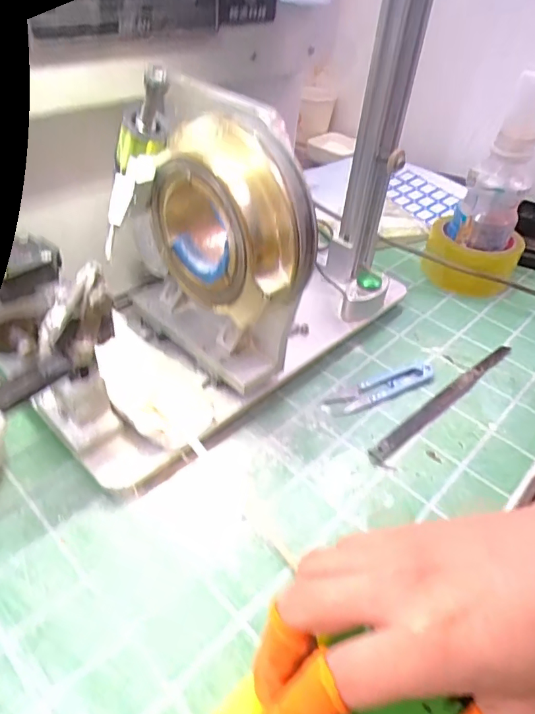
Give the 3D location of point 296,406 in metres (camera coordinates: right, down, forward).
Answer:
(0.024, 0.040, 0.394)

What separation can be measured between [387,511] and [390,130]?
30.0 cm

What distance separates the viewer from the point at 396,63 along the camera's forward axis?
38.0 centimetres

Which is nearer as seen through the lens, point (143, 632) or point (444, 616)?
point (444, 616)

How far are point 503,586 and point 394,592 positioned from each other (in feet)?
0.138

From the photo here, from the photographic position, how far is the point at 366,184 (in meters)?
0.445

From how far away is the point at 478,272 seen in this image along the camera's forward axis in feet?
1.666

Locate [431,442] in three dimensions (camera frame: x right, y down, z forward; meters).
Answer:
(0.126, 0.066, 0.373)

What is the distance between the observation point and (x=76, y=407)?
1.025ft

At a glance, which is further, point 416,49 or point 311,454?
point 416,49

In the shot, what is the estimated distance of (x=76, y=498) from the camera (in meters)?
0.319

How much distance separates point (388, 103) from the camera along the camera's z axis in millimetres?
402

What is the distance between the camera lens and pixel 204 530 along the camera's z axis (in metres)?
0.309

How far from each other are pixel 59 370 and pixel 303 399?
0.657 feet

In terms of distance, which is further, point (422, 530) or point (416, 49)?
point (416, 49)

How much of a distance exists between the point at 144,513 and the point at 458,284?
15.57 inches

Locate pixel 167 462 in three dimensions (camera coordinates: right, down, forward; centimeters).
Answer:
(-6.7, 7.0, 32.3)

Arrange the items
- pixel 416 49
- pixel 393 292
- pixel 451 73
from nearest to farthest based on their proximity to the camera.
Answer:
pixel 416 49, pixel 393 292, pixel 451 73

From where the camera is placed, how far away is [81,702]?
23.5 cm

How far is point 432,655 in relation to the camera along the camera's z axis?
18.0cm

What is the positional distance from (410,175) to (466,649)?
0.647 meters

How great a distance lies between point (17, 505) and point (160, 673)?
14.1cm

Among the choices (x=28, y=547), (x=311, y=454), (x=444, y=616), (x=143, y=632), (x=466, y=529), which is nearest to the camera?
(x=444, y=616)
